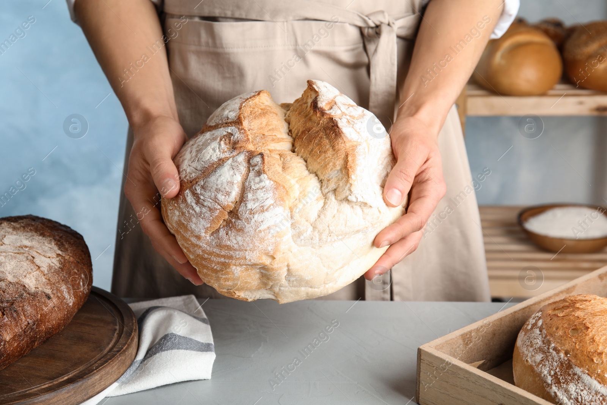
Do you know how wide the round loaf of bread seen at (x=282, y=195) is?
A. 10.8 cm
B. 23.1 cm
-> B
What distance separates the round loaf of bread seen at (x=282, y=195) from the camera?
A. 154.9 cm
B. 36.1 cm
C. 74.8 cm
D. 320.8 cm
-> C
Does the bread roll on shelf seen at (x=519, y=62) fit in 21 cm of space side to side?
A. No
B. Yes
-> B
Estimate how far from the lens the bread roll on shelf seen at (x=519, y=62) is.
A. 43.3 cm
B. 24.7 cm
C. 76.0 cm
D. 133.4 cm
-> D
